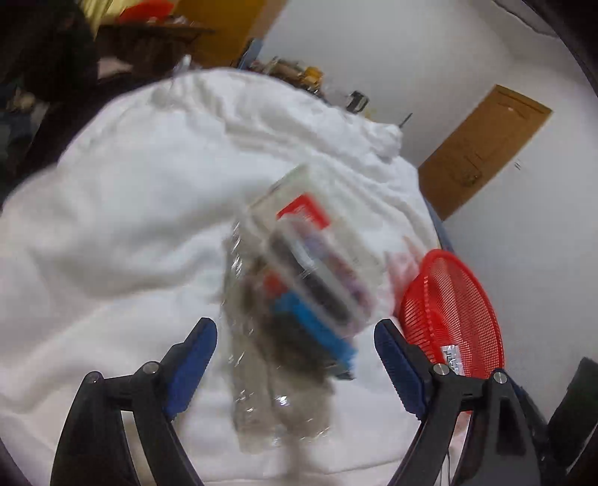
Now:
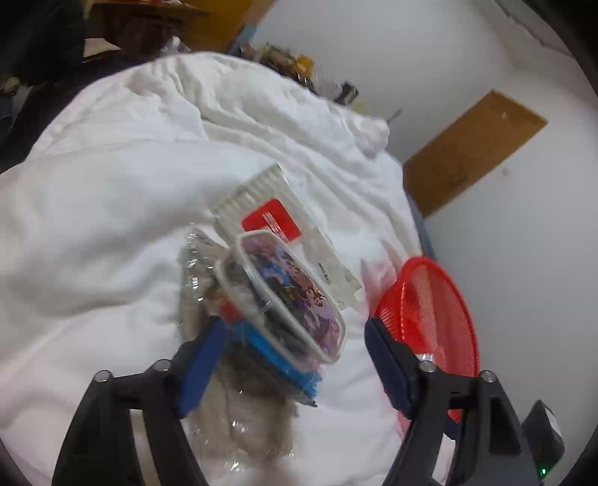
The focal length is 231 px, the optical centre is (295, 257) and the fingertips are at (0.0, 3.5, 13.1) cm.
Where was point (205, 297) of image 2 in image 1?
[250, 275]
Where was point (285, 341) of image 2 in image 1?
[324, 313]
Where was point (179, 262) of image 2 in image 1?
[223, 249]
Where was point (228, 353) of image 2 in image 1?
[269, 327]
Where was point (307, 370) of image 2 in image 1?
[344, 342]
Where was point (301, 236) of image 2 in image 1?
[331, 225]
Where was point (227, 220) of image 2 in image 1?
[263, 213]
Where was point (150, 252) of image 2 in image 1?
[196, 240]
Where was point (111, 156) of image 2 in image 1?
[147, 162]
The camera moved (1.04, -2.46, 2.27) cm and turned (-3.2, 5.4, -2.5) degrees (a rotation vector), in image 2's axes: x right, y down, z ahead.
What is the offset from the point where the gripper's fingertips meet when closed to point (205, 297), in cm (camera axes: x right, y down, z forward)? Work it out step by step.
Match in image 1: (250, 275)
Lens distortion: too large to triangulate
Depth: about 15.6 cm
Right of the camera: about -6.5 cm
Down from the camera: about 2.9 cm
From the fingertips = (right, down, depth) - fingertips = (-6.5, 2.9, 15.6) - (0.0, 3.5, 13.1) = (-6.5, -0.6, 2.5) cm
Between the fingers? no
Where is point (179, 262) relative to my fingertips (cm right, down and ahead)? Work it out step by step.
Match in image 1: (223, 249)
Lens distortion: small
Without the rotation = (223, 249) rotated by (3.2, -5.4, 2.5) degrees = (199, 232)
Parallax in y = 232 - 262 = -30 px
Pixels from centre = 232 - 257 = -25 px
Depth = (focal length * move down - pixels from centre * move ahead) / parallax = (231 * (-2.46) - (-25) * 2.27) / (-30) = (-568.26 - (-56.75)) / (-30) = -511.51 / (-30) = 17.1 cm
Right of the camera: about -9.5 cm
Down from the camera: about 0.4 cm
From the fingertips = (right, down, depth) - fingertips = (-9.5, 0.4, 17.1) - (0.0, 3.5, 13.1) = (-9.5, -3.1, 4.0) cm
Between the fingers? no
